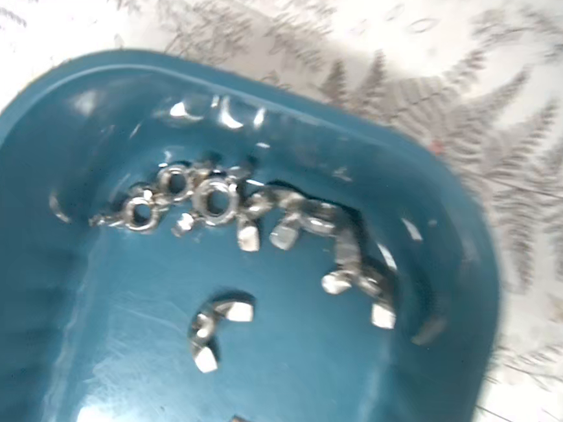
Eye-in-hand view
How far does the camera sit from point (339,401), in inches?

7.1 inches

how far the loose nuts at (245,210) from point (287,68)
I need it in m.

0.064 metres

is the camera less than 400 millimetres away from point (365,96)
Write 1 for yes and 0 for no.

1

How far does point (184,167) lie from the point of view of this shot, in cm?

18.9 centimetres

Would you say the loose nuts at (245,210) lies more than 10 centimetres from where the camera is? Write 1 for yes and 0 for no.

1

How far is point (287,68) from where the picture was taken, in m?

0.204 metres

